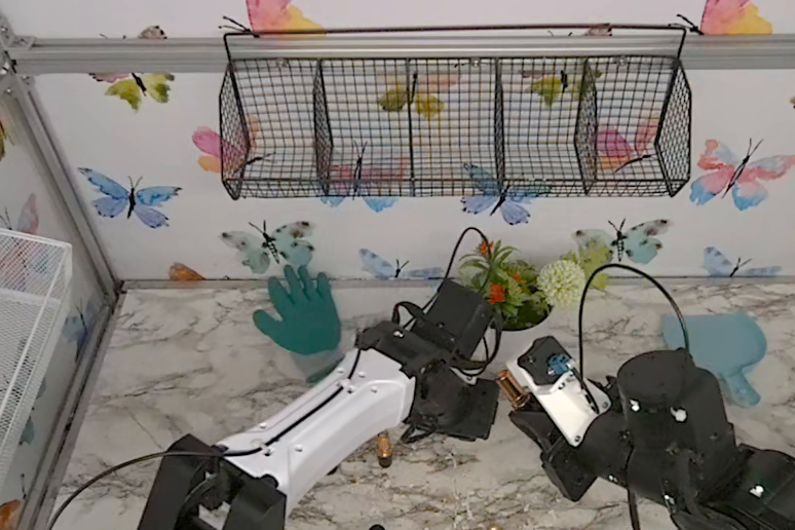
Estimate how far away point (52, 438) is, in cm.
111.2
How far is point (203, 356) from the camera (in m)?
1.144
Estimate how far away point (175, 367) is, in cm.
114.5
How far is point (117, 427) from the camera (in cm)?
107.7
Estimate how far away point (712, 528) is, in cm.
53.7
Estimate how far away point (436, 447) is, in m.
1.041
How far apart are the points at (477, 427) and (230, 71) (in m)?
0.530
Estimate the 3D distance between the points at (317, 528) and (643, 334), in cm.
56.1
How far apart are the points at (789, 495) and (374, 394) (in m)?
0.315
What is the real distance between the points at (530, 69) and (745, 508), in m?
0.626
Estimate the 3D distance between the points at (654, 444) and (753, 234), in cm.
74.2
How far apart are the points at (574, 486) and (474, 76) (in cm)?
54.8
